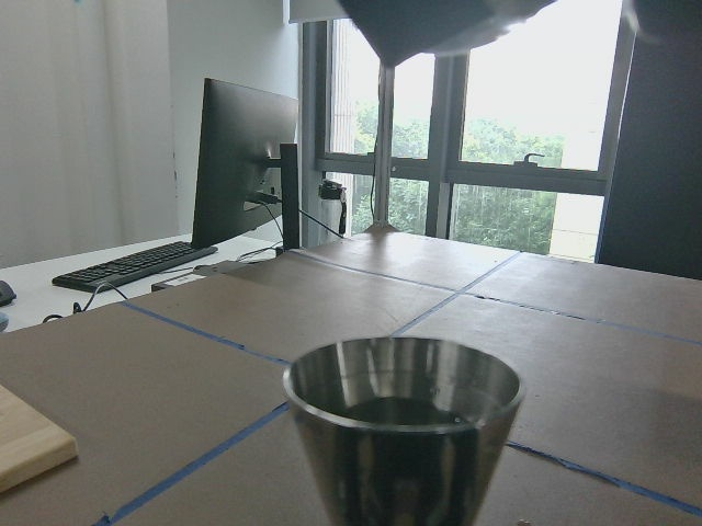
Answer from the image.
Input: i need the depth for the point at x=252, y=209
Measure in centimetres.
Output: Roughly 118.7 centimetres from the viewpoint.
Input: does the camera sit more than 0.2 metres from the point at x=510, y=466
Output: Yes
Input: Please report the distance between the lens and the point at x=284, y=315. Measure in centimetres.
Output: Depth: 76.3 centimetres.
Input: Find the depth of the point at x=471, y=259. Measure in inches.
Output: I'd estimate 45.1 inches.
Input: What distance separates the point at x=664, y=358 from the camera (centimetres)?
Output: About 66.4 centimetres.
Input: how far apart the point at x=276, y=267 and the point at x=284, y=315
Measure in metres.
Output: About 0.260 metres.
